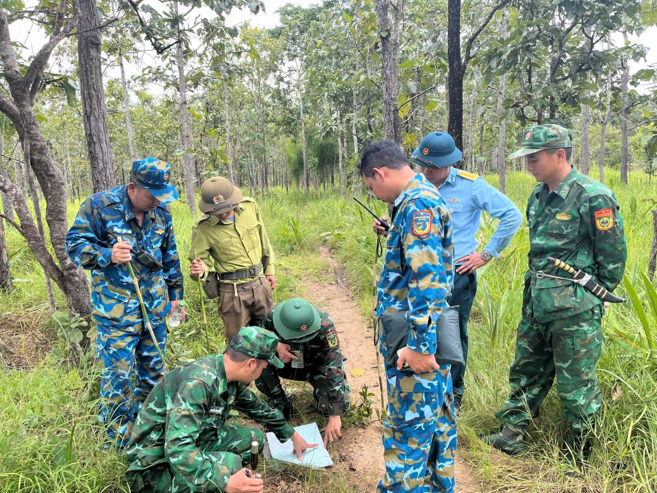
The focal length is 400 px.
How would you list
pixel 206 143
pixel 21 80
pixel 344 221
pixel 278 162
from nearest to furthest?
pixel 21 80 < pixel 344 221 < pixel 206 143 < pixel 278 162

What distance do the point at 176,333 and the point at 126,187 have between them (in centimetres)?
156

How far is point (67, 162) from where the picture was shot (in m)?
21.7

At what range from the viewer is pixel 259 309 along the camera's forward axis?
3.12m

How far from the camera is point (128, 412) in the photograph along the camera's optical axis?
2.40 meters

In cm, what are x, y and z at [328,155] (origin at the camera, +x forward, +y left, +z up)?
(1764, -1, 398)

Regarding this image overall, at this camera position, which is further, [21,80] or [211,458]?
[21,80]

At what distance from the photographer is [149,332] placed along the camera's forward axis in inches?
99.3

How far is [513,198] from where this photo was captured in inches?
341

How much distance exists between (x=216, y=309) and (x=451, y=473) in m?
2.96

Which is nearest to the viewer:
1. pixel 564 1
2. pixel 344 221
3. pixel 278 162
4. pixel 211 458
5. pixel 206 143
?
pixel 211 458

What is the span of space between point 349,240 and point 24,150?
4715 millimetres

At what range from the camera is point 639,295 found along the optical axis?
302 cm

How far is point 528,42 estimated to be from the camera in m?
3.70

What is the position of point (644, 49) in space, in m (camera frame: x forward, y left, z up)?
(4.84, -3.78, 2.37)

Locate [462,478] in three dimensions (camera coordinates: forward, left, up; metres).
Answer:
(2.20, -0.73, -1.26)

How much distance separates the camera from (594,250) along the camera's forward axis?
6.60 ft

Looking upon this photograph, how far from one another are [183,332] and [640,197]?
7.35m

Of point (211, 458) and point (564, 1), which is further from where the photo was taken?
point (564, 1)

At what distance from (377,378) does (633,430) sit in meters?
1.71

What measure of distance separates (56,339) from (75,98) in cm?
203

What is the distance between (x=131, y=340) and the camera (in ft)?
7.89

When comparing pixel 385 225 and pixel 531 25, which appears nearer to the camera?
pixel 385 225
